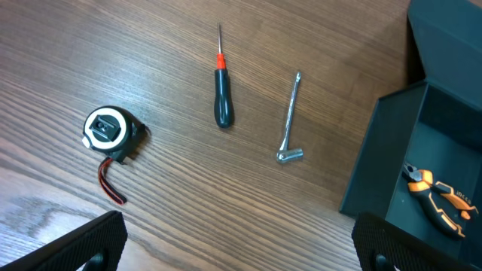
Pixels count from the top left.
Question: Is the orange pliers at (422, 185) beyond where the jaws end up after a 9cm advance along their pointing direction? Answer in JSON.
Answer: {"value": true}

Question: How far in front of the end effector tip, along its axis, is the red-and-black screwdriver at (223, 104)? I need it in centimeters. Answer in JSON.
Answer: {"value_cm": 22.1}

Question: How far to go forward till I'm level with the small socket wrench at (287, 155)? I need it in centimeters. Answer in JSON.
Answer: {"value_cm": 20.4}

Question: Could you work out how far sideways the hand must move to line up with the red-and-black screwdriver at (223, 104)? I need it in centimeters. Answer in JSON. Count left as positive.
Answer: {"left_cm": 2.2}

Question: With respect to the gripper, is the orange pliers at (422, 185) located on the left or on the right? Answer in JSON.
Answer: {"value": "right"}

Question: To get my fingers lined up with the small socket wrench at (287, 155), which way and how far do I move sideways? I need it in centimeters. Answer in JSON. Positive means left.
Answer: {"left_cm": -6.0}

